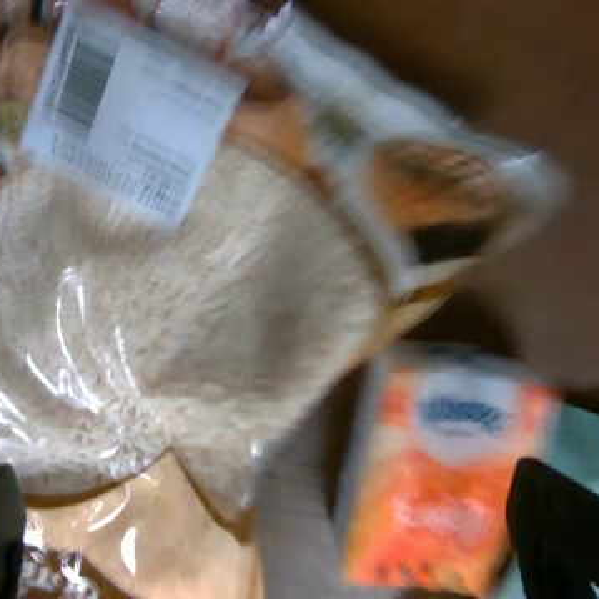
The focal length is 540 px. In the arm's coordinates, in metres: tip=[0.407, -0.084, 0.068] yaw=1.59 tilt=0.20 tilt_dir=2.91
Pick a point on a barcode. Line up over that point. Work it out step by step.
Barcode: pixel (92, 60)
Going straight down, the gripper lands at: (255, 384)
Error right in the picture ≈ -0.040 m
Error up in the picture ≈ 0.080 m
Picture right, in the arm's axes = (cos(yaw), sin(yaw)) = (cos(1.59), sin(1.59)) = (-0.019, 1.000)
Picture up, in the arm's axes = (-sin(yaw), cos(yaw)) = (-1.000, -0.019)
Move = error right × picture right + error up × picture up = -0.040 × (-0.019, 1.000) + 0.080 × (-1.000, -0.019) = (-0.079, -0.042) m
Goal = tip + move = (0.407, -0.084) + (-0.079, -0.042) = (0.328, -0.126) m
Distance to move = √((-0.079)² + (-0.042)²) = 0.089 m
Already lined up (within 0.02 m)? 0.089 ≥ 0.02, so no
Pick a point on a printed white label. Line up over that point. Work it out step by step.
Printed white label: pixel (137, 100)
Going straight down, the gripper lands at: (255, 384)
Error right in the picture ≈ -0.030 m
Error up in the picture ≈ 0.071 m
Picture right, in the arm's axes = (cos(yaw), sin(yaw)) = (cos(1.59), sin(1.59)) = (-0.019, 1.000)
Picture up, in the arm's axes = (-sin(yaw), cos(yaw)) = (-1.000, -0.019)
Move = error right × picture right + error up × picture up = -0.030 × (-0.019, 1.000) + 0.071 × (-1.000, -0.019) = (-0.070, -0.031) m
Goal = tip + move = (0.407, -0.084) + (-0.070, -0.031) = (0.337, -0.115) m
Distance to move = √((-0.070)² + (-0.031)²) = 0.077 m
Already lined up (within 0.02 m)? 0.077 ≥ 0.02, so no
